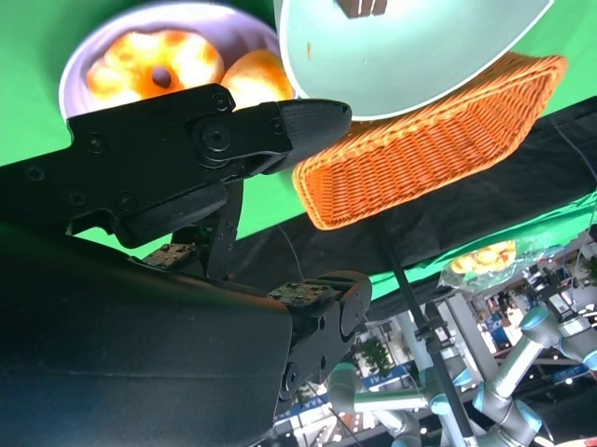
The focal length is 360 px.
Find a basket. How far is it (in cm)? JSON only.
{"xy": [393, 160], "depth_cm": 51.2}
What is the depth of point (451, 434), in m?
1.385
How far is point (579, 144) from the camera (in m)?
0.934
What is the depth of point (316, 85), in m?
0.275
